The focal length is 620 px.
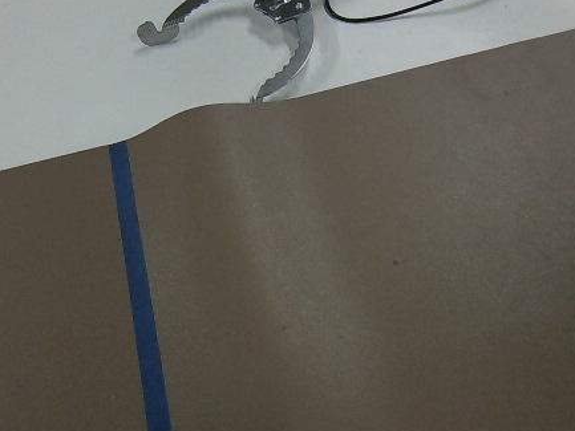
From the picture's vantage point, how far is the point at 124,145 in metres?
0.345

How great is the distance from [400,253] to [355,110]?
0.305ft

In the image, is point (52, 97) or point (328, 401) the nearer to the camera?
point (328, 401)

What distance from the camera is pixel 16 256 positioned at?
0.314 m

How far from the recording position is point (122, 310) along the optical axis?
29.2cm

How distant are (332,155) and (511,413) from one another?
0.154 metres

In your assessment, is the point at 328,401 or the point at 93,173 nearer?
the point at 328,401

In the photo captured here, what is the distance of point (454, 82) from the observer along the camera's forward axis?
348 mm

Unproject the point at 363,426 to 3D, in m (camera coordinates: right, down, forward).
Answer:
(0.031, 0.088, 0.253)

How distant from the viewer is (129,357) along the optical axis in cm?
27.9

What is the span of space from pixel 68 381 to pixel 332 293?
0.408 feet

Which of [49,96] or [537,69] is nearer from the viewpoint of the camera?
[537,69]

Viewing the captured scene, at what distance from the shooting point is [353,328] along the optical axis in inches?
10.88

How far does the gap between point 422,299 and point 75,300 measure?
0.164m

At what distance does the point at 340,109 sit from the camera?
34.6 centimetres

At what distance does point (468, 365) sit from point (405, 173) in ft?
0.344

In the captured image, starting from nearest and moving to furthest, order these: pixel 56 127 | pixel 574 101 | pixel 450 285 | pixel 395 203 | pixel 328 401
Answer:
1. pixel 328 401
2. pixel 450 285
3. pixel 395 203
4. pixel 574 101
5. pixel 56 127

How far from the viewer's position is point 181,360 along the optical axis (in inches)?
10.87

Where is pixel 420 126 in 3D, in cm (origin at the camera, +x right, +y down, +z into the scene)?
(7.2, -4.8, 33.4)

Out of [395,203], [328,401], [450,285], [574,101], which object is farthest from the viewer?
[574,101]

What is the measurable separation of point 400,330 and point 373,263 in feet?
0.118

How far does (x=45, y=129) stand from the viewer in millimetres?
498

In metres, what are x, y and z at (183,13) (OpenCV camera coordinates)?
(-0.088, -0.171, 0.533)
